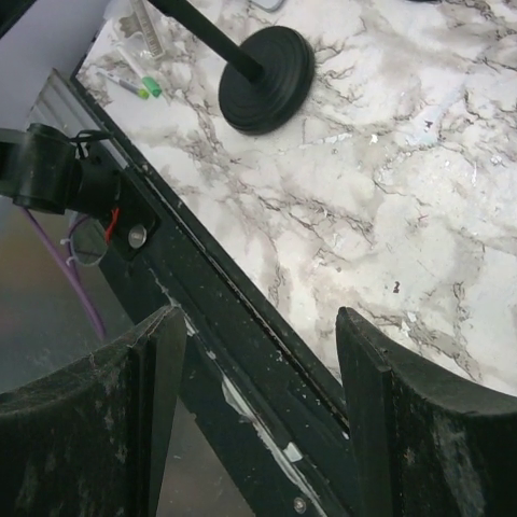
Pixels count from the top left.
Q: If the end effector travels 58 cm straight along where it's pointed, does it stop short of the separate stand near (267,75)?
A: no
